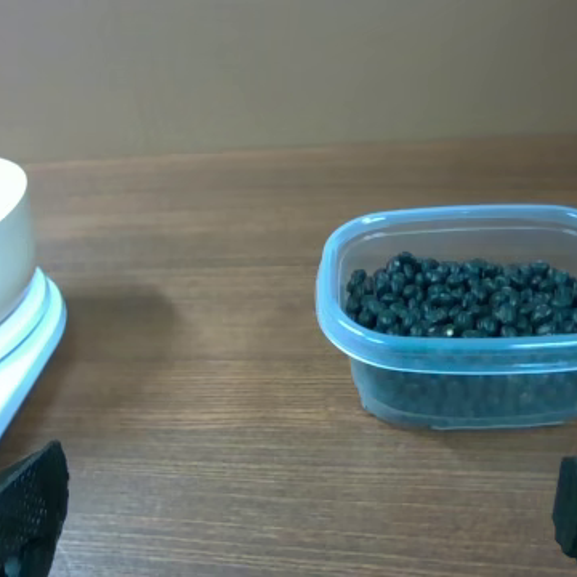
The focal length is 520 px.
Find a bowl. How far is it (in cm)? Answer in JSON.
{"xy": [520, 382], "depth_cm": 23.2}
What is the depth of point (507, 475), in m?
0.245
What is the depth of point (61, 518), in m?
0.093
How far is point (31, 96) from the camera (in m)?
0.561
